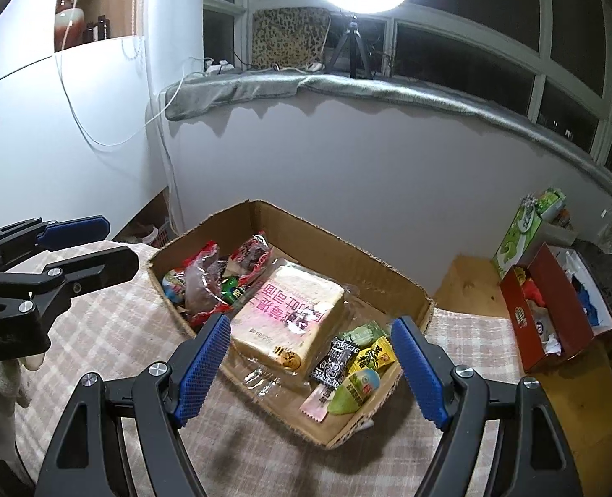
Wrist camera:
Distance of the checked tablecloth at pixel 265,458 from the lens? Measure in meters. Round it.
0.16 m.

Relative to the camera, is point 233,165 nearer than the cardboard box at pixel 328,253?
No.

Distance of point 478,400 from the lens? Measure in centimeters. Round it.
5 cm.

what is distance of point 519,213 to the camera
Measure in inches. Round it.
22 in.

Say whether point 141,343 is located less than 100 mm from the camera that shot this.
No.

